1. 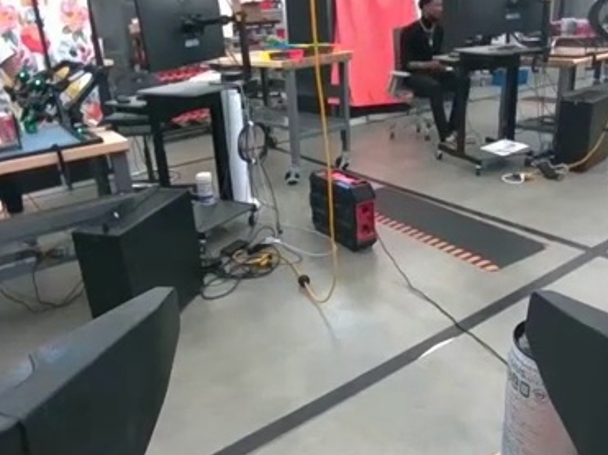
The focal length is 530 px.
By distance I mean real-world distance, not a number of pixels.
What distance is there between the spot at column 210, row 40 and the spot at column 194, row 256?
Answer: Approximately 1.32 meters.
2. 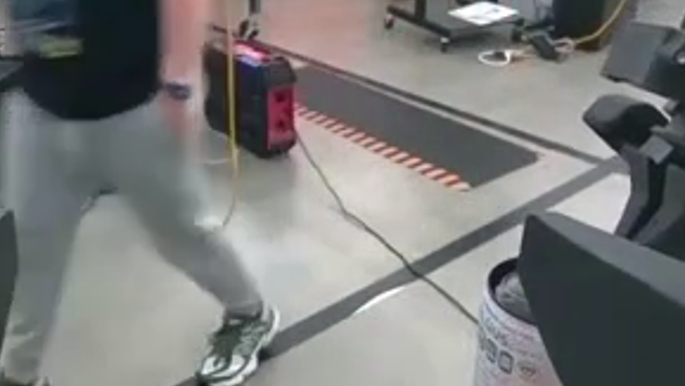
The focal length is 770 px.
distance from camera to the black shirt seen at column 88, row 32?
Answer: Its depth is about 1.24 meters.
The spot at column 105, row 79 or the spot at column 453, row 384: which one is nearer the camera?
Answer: Pretty sure it's the spot at column 105, row 79.
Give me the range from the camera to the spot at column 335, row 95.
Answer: About 3.74 meters.
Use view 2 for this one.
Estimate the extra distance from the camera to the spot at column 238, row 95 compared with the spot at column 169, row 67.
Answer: 1.82 meters more distance.
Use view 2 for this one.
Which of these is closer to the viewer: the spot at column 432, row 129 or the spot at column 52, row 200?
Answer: That's the spot at column 52, row 200.
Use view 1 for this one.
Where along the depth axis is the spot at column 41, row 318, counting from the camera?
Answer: The depth is 2.63 meters.
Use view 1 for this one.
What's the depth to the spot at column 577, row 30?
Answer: The camera is 4.63 meters from the spot at column 577, row 30.
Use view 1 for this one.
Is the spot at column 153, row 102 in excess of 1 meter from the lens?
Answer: yes
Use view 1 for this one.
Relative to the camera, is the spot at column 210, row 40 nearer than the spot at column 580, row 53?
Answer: yes
